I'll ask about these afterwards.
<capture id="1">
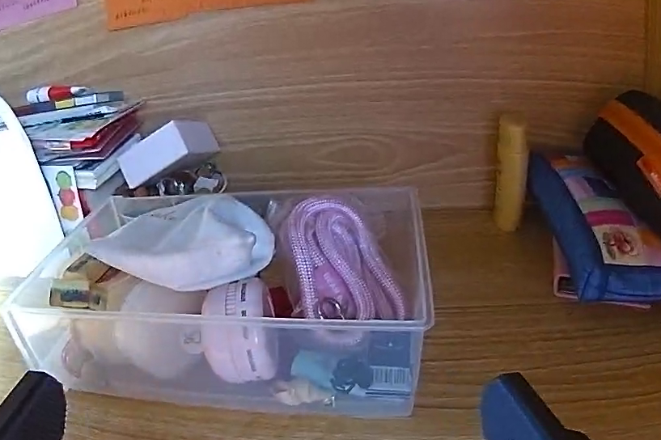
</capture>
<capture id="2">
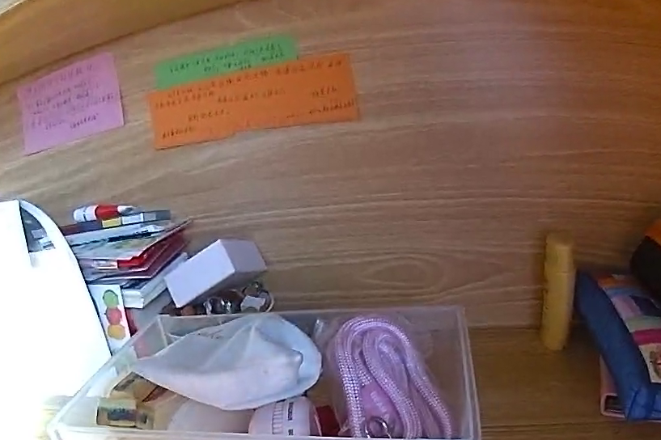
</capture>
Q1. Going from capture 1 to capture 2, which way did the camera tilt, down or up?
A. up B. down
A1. A

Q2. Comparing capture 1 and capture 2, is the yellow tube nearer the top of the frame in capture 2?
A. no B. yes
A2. A

